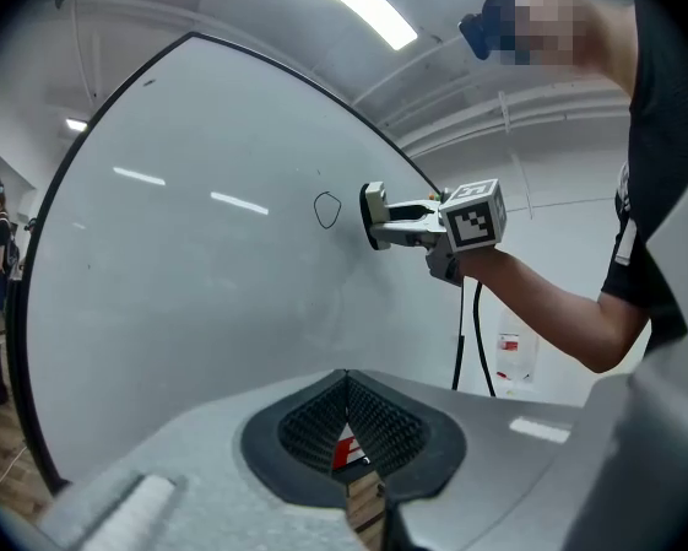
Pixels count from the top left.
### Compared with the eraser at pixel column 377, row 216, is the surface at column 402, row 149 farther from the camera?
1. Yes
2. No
1

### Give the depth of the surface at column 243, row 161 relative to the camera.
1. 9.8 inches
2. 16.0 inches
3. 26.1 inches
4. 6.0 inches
1

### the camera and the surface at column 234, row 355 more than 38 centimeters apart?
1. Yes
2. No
2

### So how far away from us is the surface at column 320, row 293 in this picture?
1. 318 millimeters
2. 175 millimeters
1

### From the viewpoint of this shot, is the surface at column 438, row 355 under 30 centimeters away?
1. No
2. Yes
1

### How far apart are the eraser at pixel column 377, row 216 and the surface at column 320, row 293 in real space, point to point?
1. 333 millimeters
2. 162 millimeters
2

